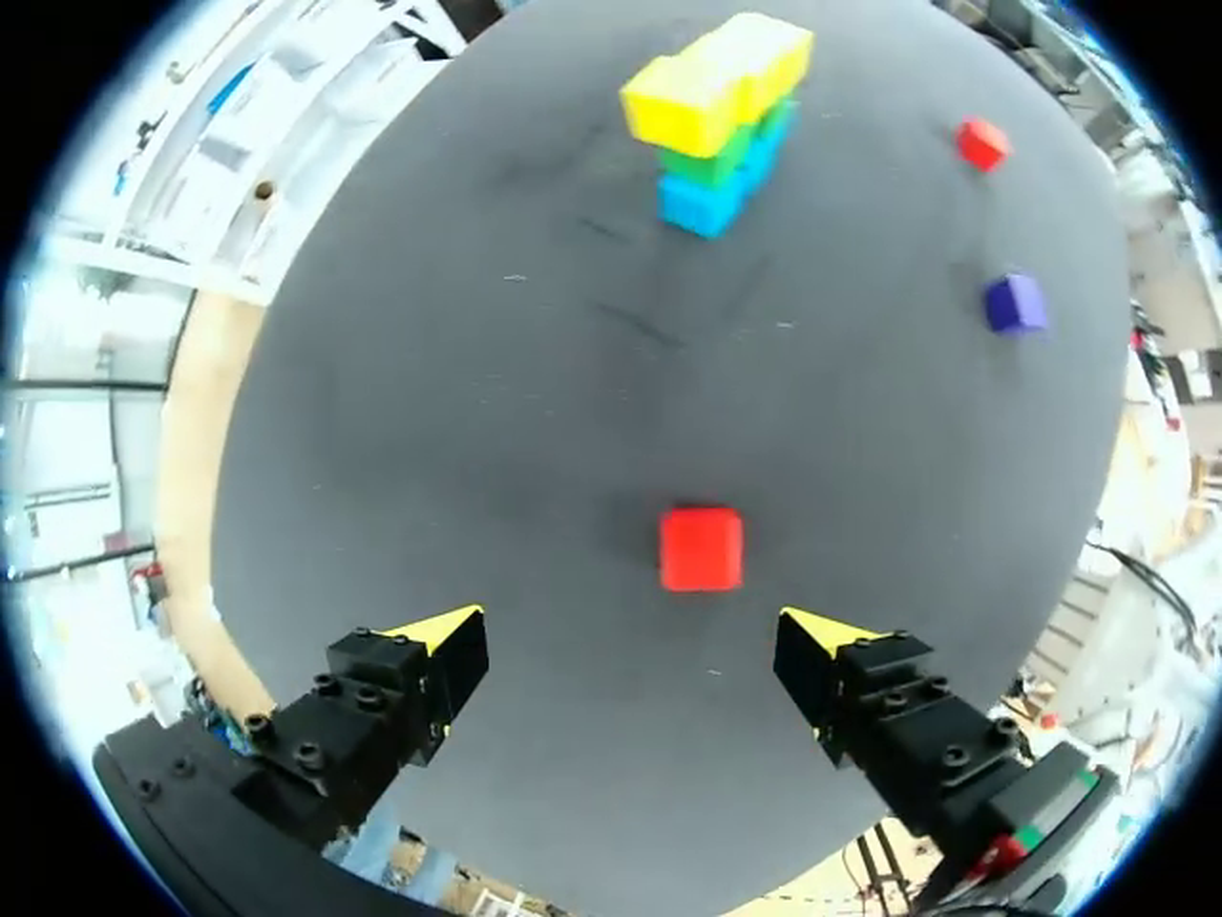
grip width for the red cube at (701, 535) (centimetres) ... 3.3
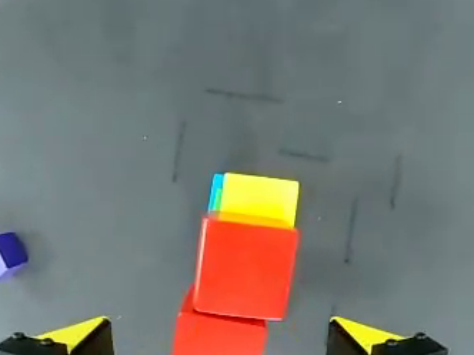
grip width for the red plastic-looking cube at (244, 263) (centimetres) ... 3.0
